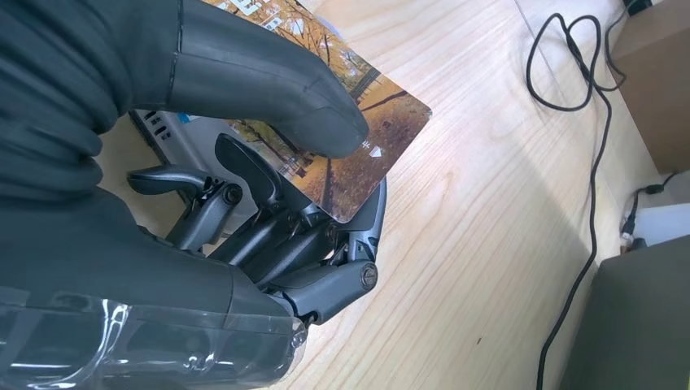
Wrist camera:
Give the depth of the spot at (619, 374) relative to the camera. -> 28.4cm.
From this vantage point, how far off is the spot at (394, 201)? -> 25.9cm.
Determine the distance from the spot at (619, 374) to the spot at (144, 144). -> 38.8cm.
From the camera, how far is the spot at (144, 144)? -> 18.5cm.
